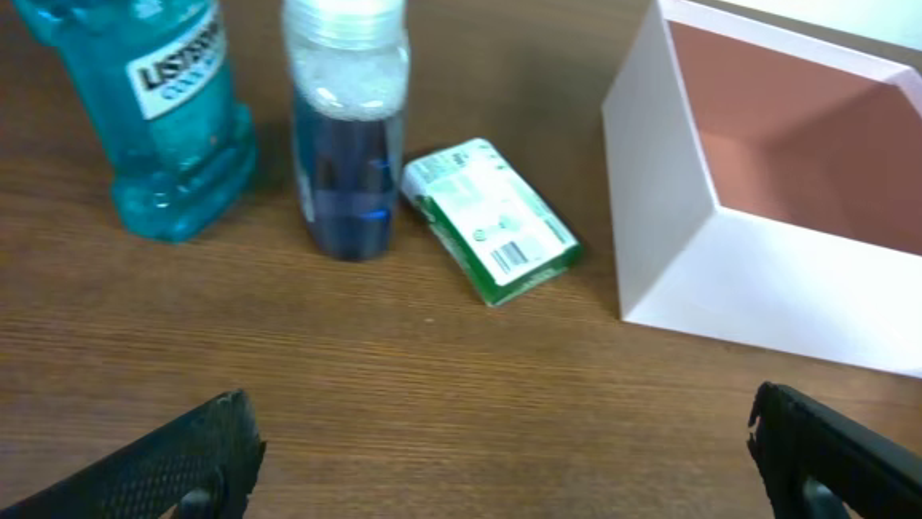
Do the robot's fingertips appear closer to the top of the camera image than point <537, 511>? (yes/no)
Yes.
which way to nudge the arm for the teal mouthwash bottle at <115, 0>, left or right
Compared with the jaws, the teal mouthwash bottle at <115, 0> is off to the left.
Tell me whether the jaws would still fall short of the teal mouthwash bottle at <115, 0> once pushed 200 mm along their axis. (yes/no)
no
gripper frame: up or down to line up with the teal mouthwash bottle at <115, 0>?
In the gripper's frame, pointing straight at the teal mouthwash bottle at <115, 0> requires the gripper to move up.
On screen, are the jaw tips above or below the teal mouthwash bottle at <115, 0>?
The jaw tips appear below the teal mouthwash bottle at <115, 0> in the picture.
